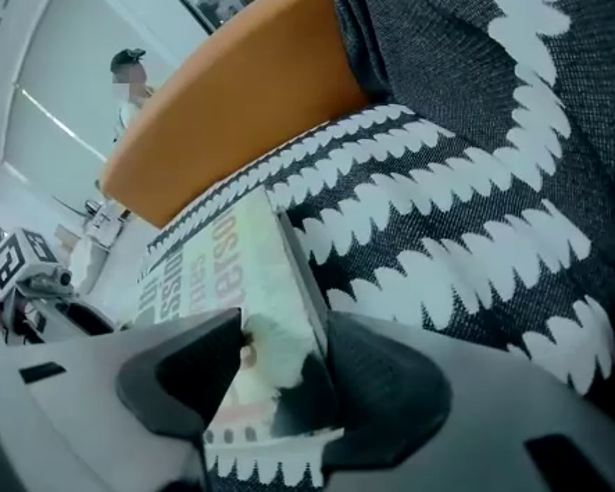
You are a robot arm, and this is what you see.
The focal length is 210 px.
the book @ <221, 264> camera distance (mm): 150
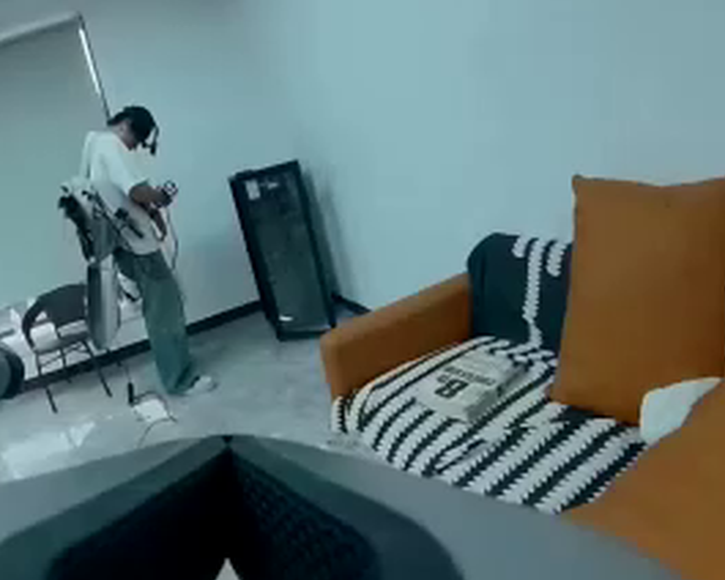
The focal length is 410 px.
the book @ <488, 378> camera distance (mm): 1086
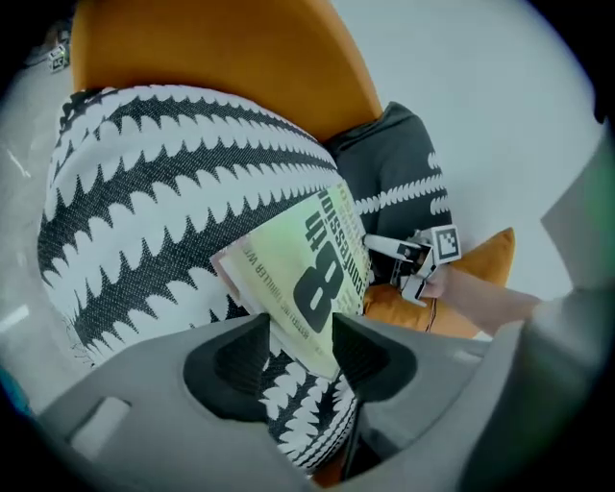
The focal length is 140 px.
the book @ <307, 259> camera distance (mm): 126
